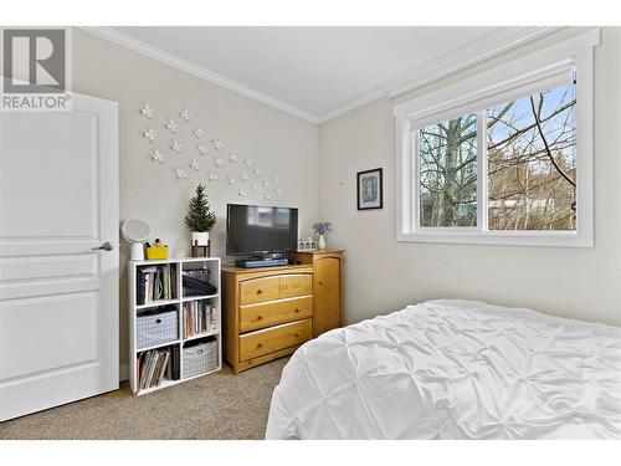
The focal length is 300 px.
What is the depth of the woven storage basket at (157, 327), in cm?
217.6
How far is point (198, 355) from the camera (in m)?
2.361
